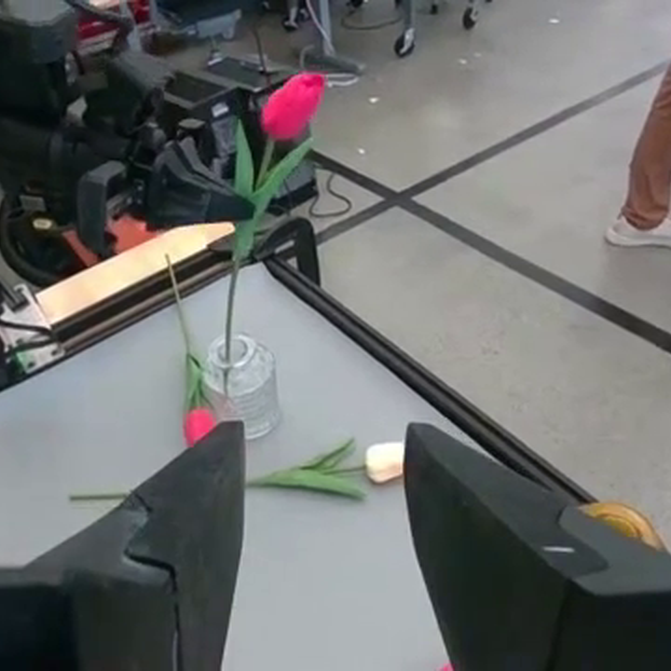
Image vertical correction to aim the fingers at the red tulip at pixel 291,109 = Up.
